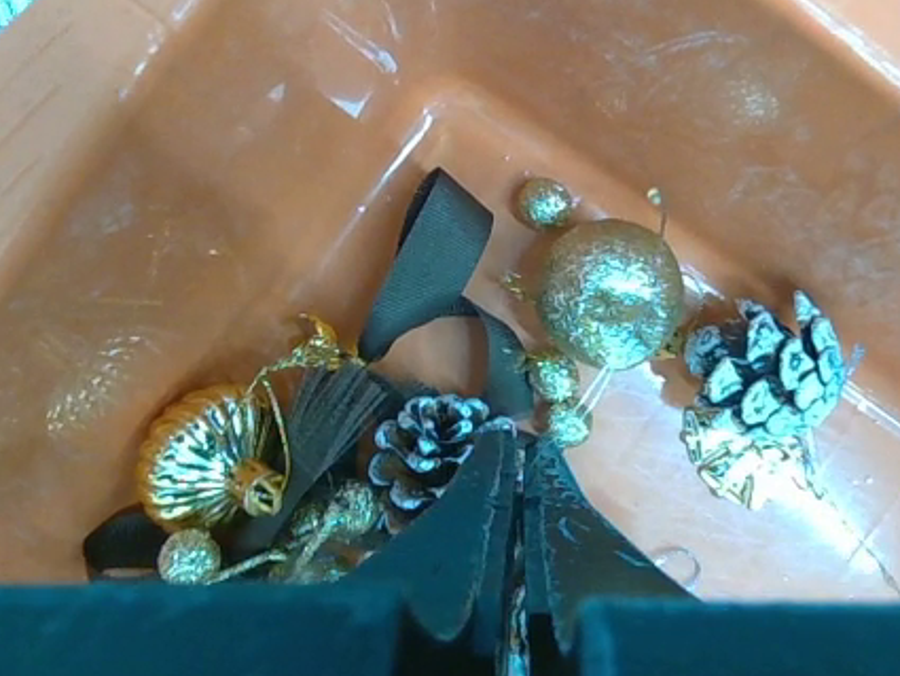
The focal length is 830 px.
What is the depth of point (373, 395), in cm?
19.7
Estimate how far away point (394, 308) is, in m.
0.202
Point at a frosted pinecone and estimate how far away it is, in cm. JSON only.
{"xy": [776, 380], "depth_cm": 20.4}
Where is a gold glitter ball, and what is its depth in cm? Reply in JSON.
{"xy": [613, 291], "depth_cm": 20.2}
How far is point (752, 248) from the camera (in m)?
0.216
